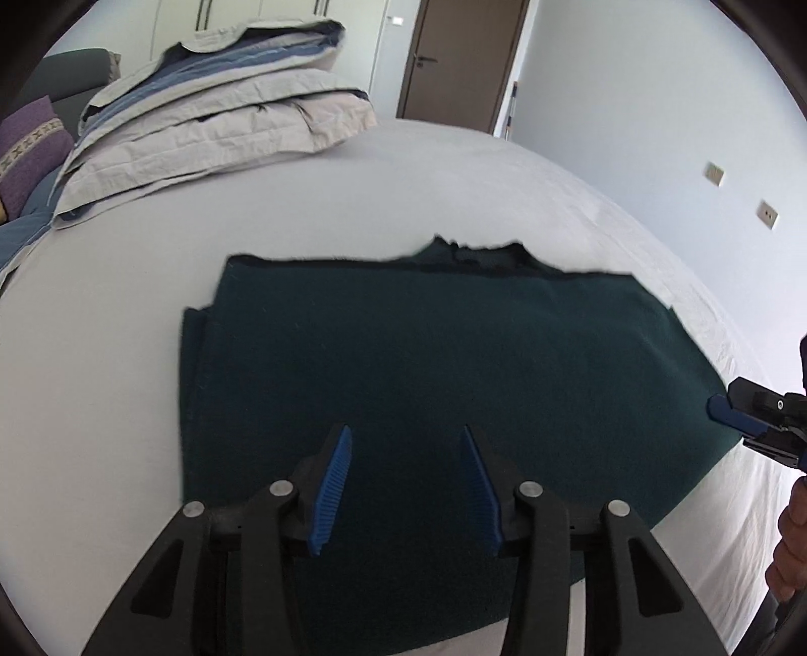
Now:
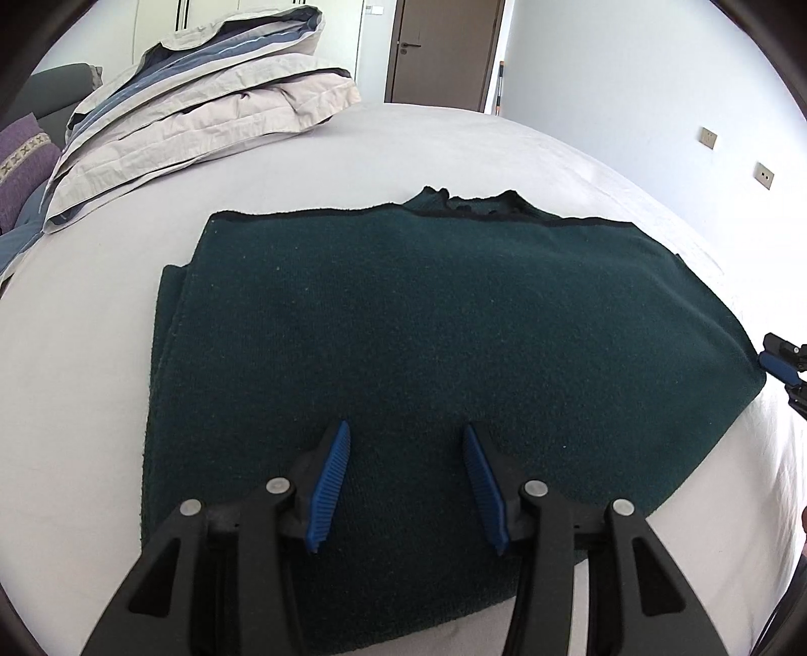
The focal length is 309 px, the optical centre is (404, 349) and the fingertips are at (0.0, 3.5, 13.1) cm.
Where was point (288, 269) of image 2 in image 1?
[306, 326]
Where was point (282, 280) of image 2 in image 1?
[300, 336]
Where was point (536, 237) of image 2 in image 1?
[537, 295]
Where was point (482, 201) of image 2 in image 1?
[489, 252]
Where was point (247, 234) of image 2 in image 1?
[266, 282]
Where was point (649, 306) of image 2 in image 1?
[635, 369]
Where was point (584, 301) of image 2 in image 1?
[574, 366]
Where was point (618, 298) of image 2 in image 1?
[605, 362]
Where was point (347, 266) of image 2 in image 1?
[361, 323]
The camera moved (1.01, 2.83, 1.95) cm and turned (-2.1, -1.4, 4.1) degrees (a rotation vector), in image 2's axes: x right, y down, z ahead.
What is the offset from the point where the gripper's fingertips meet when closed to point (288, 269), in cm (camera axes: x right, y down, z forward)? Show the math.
Same point in image 1: (306, 326)
Lens distortion: too large to triangulate
Estimated depth ≈ 15.9 cm
Right of the camera ≈ -6.4 cm
Down from the camera ≈ -4.5 cm
From the fingertips = (right, down, depth) − fingertips = (-6.4, -4.5, 15.9) − (0.0, 3.5, 13.1) = (-6.4, -8.0, 2.8) cm
Would the fingertips close on that exact spot? no
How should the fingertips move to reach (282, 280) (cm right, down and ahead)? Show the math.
Same point in image 1: (300, 336)
Lens distortion: too large to triangulate
Estimated depth ≈ 15.3 cm
Right of the camera ≈ -6.5 cm
Down from the camera ≈ -3.7 cm
From the fingertips = (right, down, depth) − fingertips = (-6.5, -3.7, 15.3) − (0.0, 3.5, 13.1) = (-6.5, -7.2, 2.2) cm
Would the fingertips close on that exact spot? no
